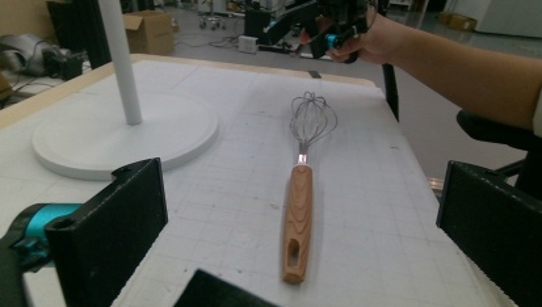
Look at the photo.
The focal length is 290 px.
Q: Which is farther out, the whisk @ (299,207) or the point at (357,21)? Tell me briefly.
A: The point at (357,21) is further.
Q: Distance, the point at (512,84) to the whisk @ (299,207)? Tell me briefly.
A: approx 0.371 metres
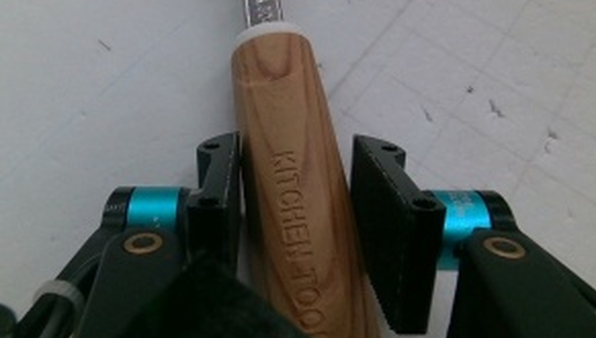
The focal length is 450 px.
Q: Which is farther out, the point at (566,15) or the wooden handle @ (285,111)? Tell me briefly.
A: The point at (566,15) is further.
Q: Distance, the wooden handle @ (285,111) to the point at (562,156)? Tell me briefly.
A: approx 0.087 metres
